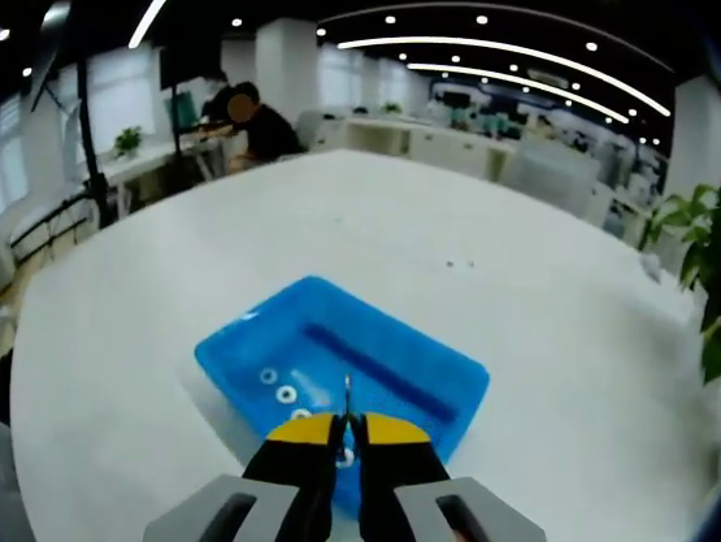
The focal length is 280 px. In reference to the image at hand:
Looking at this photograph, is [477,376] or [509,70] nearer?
[477,376]

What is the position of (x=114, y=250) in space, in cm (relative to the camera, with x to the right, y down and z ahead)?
(-46.5, -4.4, 36.7)

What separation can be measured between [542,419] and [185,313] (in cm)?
37.2

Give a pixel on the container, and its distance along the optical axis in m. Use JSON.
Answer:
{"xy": [318, 351], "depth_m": 0.231}

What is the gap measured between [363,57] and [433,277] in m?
5.593

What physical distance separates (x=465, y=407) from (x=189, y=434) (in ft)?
0.652

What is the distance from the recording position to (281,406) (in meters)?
0.185

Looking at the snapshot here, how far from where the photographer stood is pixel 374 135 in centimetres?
316.2

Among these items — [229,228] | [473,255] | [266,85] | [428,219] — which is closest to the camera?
[473,255]

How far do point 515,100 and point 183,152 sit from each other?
5111mm

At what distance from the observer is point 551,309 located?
0.291 metres

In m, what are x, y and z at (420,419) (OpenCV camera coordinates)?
(0.046, 0.110, 0.182)

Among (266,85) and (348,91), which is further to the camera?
(348,91)

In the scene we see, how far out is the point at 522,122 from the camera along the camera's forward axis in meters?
3.708

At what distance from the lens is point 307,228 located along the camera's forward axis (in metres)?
0.431

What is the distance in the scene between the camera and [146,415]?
15.3cm

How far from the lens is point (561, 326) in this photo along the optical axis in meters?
0.266

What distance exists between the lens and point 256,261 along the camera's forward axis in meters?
0.347

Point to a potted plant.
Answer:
[707, 273]
